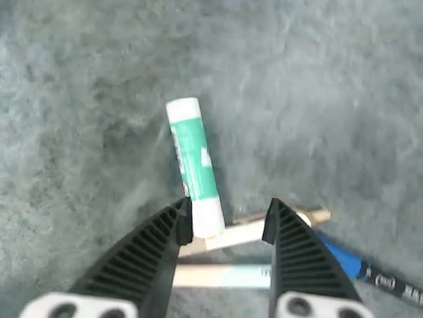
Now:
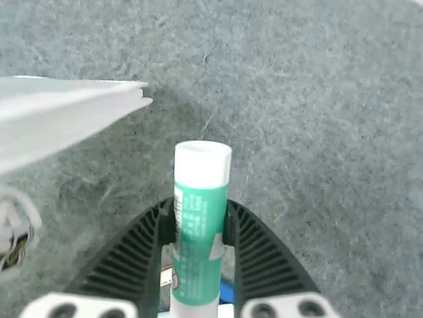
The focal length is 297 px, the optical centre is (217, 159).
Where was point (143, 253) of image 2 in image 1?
on the gripper
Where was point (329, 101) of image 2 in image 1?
out of view
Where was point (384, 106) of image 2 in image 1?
out of view
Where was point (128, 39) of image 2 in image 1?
out of view
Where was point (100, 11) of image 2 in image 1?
out of view
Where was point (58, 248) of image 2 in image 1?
[104, 207]
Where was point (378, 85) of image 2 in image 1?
out of view
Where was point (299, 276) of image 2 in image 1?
on the gripper
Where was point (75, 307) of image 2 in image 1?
on the gripper
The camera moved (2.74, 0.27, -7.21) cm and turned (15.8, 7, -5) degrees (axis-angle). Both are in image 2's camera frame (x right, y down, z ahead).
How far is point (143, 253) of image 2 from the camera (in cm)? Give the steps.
Match in image 1: it moves with the camera, so can't triangulate
Estimated depth: about 9.9 cm
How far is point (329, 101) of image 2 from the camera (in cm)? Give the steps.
Match in image 1: out of view, so can't triangulate
Estimated depth: about 28.4 cm
